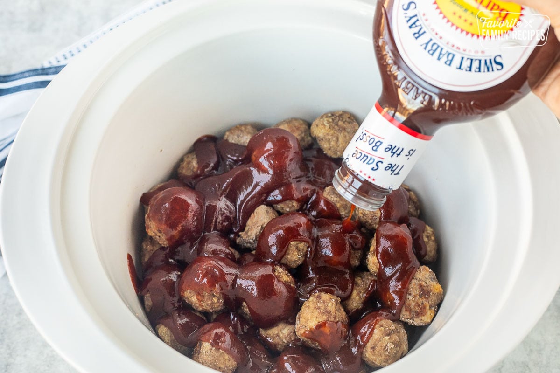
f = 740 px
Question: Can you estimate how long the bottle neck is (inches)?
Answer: 2.0 in or so.

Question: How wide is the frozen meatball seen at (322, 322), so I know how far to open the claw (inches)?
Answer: Around 1.2 in, I'd say.

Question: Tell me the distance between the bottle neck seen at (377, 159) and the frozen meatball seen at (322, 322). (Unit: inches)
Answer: Just about 3.9 in.

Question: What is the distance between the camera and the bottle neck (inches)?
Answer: It's about 15.9 in away.

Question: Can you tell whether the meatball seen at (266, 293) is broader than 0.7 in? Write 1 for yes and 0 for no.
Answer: 1

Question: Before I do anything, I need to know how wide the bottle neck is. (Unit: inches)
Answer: 1.4 in

